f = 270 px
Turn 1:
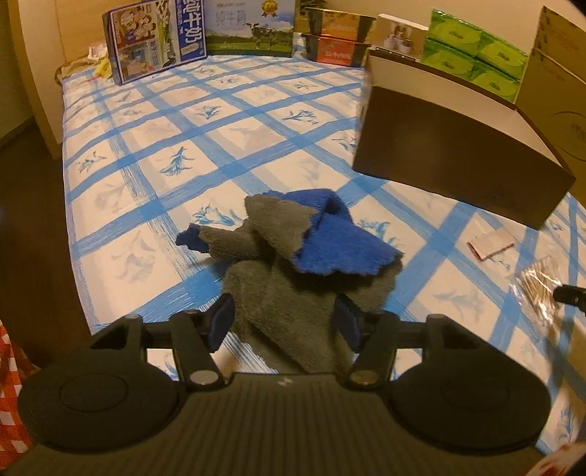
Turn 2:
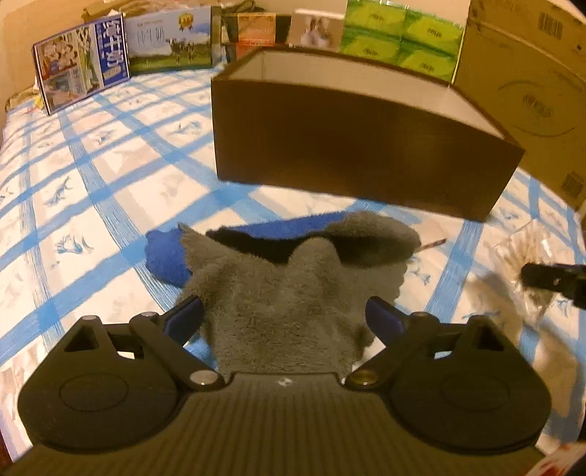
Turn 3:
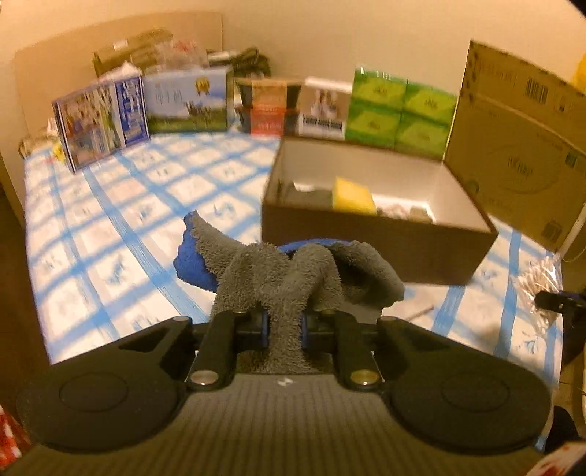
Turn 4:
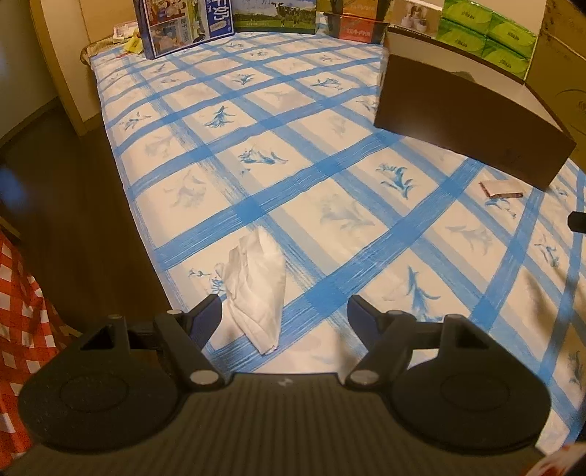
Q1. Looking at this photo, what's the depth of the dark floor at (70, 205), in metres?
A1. Estimated at 1.009 m.

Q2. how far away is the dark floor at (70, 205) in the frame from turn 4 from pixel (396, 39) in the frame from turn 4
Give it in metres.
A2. 1.414 m or so.

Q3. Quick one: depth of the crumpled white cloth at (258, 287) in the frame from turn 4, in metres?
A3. 0.202 m.

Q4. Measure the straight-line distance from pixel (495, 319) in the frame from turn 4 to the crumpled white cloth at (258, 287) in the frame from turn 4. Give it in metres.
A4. Just about 0.230 m.

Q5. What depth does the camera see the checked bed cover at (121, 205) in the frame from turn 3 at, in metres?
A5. It's 0.491 m away.

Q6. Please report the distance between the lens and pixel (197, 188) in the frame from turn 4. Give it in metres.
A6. Estimated at 0.287 m.

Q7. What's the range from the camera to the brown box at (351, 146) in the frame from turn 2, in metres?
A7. 0.246 m or so.

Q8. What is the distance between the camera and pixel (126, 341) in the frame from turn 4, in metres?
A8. Depth: 0.072 m.

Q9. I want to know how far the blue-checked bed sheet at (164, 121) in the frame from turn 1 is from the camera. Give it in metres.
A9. It's roughly 0.404 m from the lens.

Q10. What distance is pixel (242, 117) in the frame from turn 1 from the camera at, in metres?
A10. Somewhere near 0.415 m.

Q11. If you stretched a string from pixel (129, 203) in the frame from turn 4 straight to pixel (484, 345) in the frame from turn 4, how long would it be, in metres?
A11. Approximately 0.330 m.

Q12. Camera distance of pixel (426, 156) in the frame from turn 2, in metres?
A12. I'd estimate 0.240 m.

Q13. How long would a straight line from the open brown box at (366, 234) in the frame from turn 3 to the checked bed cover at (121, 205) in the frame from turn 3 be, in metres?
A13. approx 0.472 m

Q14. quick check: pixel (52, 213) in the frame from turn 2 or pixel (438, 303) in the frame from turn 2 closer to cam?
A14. pixel (438, 303) in the frame from turn 2

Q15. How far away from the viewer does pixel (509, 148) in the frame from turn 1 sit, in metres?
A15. Pixel (509, 148) in the frame from turn 1 sits about 0.234 m away.

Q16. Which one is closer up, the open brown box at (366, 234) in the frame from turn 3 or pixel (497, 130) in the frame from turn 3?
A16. It's the open brown box at (366, 234) in the frame from turn 3.

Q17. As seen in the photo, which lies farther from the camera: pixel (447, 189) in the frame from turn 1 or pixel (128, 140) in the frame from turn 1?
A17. That's pixel (128, 140) in the frame from turn 1.

